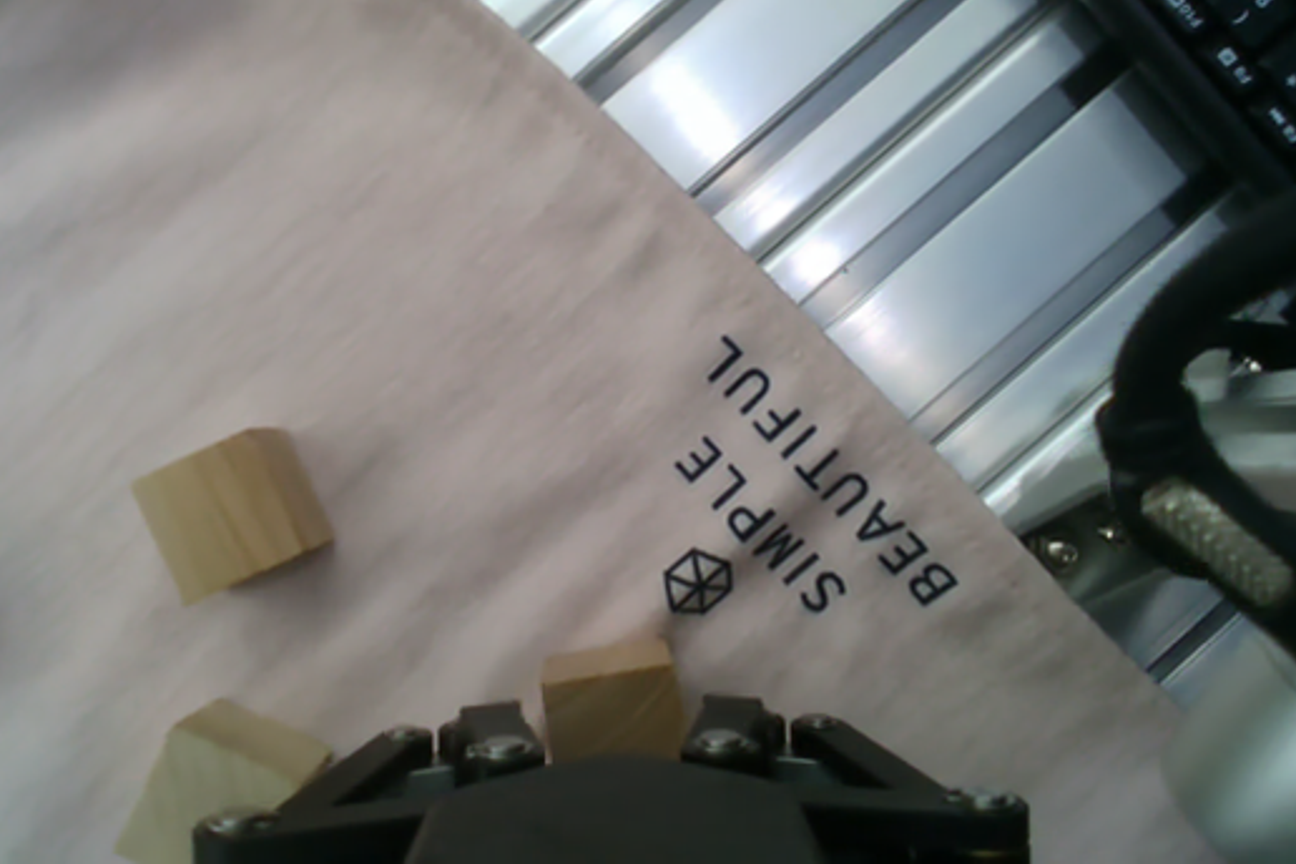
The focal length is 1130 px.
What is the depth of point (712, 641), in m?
0.277
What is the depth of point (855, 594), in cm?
27.8
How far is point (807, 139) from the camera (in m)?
0.286
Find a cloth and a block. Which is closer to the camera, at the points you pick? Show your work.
Cloth: pixel (232, 199), depth ≈ 27.8 cm
Block: pixel (232, 511), depth ≈ 24.9 cm
Comparison: 24.9 < 27.8
Closer to the camera: block
